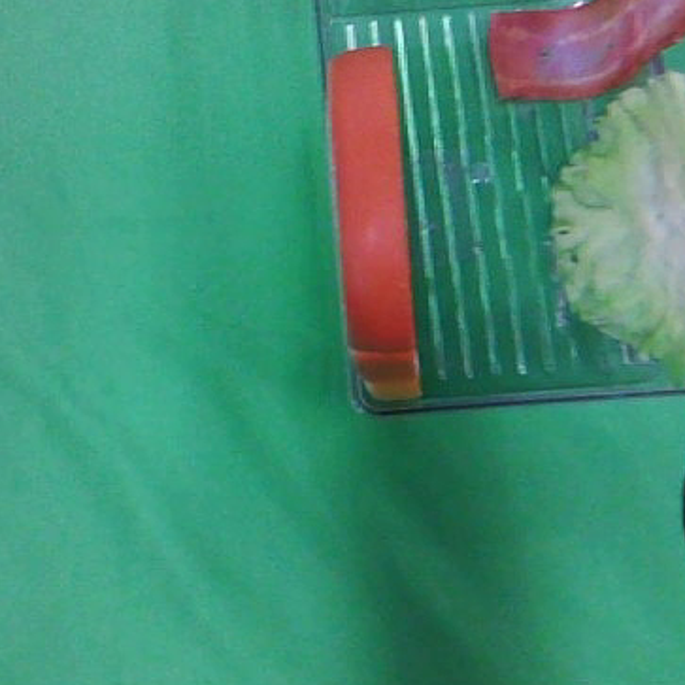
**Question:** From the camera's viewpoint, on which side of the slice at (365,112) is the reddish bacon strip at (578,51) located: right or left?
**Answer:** right

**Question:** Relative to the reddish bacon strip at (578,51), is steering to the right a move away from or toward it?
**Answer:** toward

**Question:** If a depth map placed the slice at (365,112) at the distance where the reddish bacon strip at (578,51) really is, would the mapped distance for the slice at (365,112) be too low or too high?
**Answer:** too high

